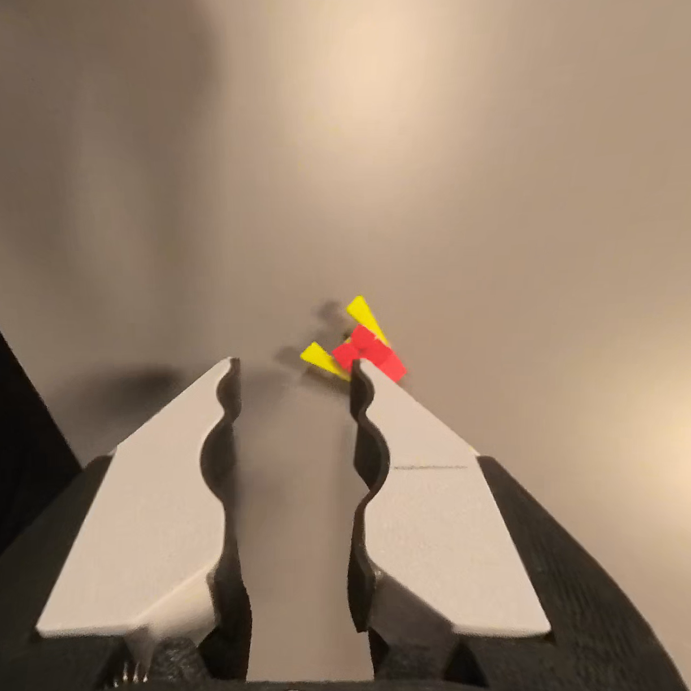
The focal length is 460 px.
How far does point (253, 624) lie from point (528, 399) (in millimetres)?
132

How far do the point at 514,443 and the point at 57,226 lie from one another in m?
0.20

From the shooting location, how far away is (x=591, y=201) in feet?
0.64

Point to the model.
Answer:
[368, 352]

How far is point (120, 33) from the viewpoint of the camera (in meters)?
0.20

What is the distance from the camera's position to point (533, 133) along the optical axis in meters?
0.20

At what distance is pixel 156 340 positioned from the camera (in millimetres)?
175

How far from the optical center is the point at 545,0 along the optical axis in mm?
212

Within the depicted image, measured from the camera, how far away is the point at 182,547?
2.69 inches

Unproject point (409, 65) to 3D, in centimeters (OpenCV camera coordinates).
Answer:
(2.4, -10.9, 20.4)

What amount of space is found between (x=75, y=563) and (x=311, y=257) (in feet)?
0.47

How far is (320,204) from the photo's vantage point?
19.0cm

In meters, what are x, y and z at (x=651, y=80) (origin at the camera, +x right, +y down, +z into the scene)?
(0.116, -0.099, 0.207)

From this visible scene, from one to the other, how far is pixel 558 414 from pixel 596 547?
5.0 cm

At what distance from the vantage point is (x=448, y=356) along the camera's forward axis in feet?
0.59
